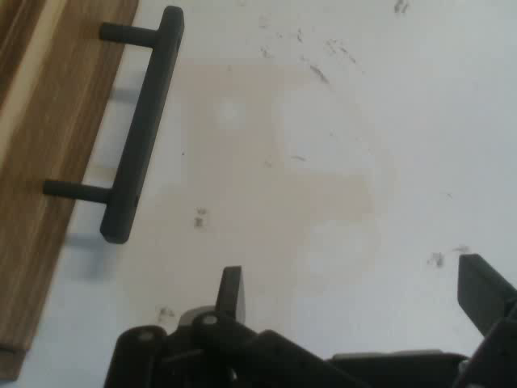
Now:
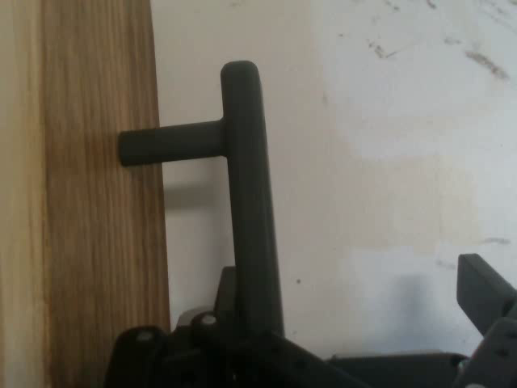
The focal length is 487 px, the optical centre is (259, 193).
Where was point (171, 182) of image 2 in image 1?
[126, 86]
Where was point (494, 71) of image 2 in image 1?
[322, 78]
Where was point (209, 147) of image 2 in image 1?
[152, 40]
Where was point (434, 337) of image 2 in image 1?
[249, 197]
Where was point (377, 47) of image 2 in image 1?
[265, 51]
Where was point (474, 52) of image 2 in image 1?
[315, 67]
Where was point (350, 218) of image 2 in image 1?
[223, 129]
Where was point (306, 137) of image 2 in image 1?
[212, 84]
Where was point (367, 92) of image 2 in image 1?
[253, 71]
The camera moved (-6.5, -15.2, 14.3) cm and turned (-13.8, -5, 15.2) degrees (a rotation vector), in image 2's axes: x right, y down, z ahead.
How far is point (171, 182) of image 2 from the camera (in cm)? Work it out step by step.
Same point in image 1: (126, 86)
Lens distortion: small
Corrected for the turn = (126, 86) rotated by (13.8, 5, -15.2) degrees = (122, -4)
Disparity in y = -4 - 182 = -186 px
Pixels from centre = -4 - 193 = -197 px
Depth = (focal length * move down - pixels from centre * move ahead) / disparity = (487 * (-15.2) - (-197) * 14.3) / (-186) = (-7402.4 - (-2817.1)) / (-186) = -4585.3 / (-186) = 24.7 cm
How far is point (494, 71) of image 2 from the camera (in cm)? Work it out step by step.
Same point in image 1: (322, 78)
Lens distortion: small
Corrected for the turn = (322, 78) rotated by (13.8, 5, -15.2) degrees = (321, -78)
Disparity in x = 321 - 494 = -173 px
Pixels from centre = 321 - 259 = 62 px
Depth = (focal length * move right - pixels from centre * move ahead) / disparity = (487 * (-6.5) - 62 * 14.3) / (-173) = (-3165.5 - 886.6) / (-173) = -4052.1 / (-173) = 23.4 cm
